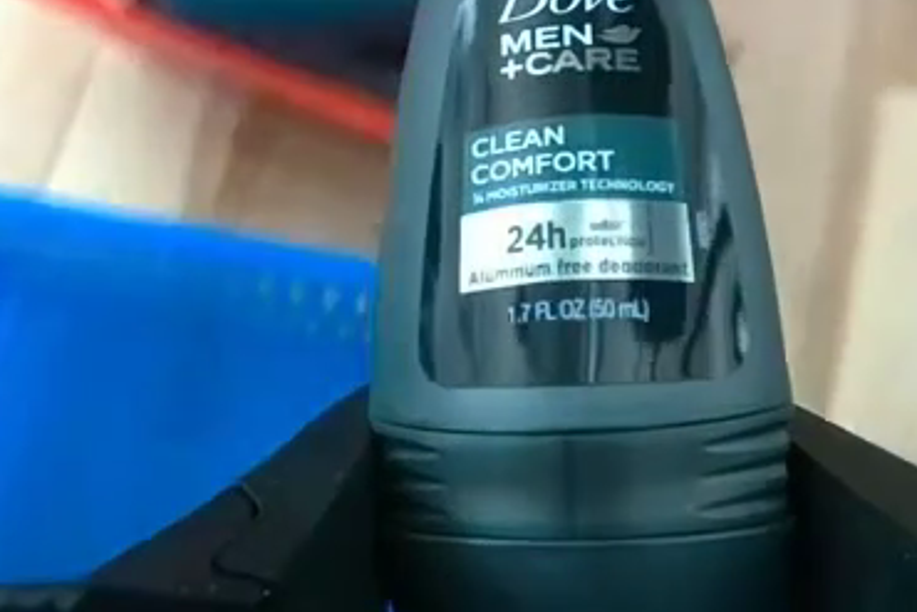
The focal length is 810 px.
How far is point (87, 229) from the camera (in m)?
0.16
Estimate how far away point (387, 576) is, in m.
0.09
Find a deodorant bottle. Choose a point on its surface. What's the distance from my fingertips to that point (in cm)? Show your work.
Where the fingertips would meet: pixel (569, 421), depth ≈ 11.0 cm
Deodorant bottle: pixel (583, 387), depth ≈ 7.9 cm
Ahead = object depth − fingertip depth = 7.9 − 11.0 = -3.1 cm
Right of the fingertips ≈ -0.1 cm
Down from the fingertips ≈ -0.9 cm
Straight-line distance = √(ahead² + right² + down²) = √((-3.1)² + (-0.1)² + (-0.9)²) = 3.2 cm
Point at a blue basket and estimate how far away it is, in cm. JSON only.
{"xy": [23, 370], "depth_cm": 19.7}
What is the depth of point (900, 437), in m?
0.21
